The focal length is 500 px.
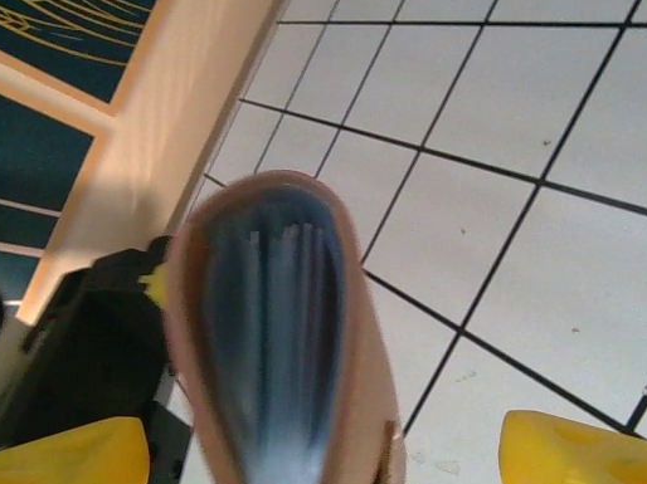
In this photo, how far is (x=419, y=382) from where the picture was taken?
12.27 inches

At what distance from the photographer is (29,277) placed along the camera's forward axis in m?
0.61

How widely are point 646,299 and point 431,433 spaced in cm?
13.7

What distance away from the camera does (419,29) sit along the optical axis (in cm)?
41.3

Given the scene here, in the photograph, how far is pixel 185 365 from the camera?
8.6 cm

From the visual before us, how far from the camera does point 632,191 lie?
260 mm

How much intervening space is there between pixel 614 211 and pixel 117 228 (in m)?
0.58

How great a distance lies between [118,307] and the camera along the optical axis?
0.515 feet

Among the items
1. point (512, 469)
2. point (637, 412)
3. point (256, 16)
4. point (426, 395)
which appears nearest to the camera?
point (512, 469)

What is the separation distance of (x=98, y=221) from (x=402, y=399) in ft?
1.60

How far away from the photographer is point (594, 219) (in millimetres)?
269

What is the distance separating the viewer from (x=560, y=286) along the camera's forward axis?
10.64 inches

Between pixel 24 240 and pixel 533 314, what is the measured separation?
0.58 m

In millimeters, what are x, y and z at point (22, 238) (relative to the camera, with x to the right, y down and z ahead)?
(-369, -5, 594)

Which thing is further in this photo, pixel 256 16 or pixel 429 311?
pixel 256 16

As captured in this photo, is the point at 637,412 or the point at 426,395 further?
the point at 426,395

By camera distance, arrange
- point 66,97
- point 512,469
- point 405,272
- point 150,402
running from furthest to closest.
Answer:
point 66,97, point 405,272, point 150,402, point 512,469

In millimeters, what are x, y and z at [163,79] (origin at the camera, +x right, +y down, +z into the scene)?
(-203, -205, 627)

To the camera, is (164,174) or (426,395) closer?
(426,395)

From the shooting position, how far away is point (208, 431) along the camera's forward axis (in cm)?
8.3

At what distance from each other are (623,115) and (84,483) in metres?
0.30

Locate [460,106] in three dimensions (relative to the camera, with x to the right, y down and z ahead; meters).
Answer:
(0.097, -0.096, 0.359)

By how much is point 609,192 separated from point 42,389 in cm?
27.5
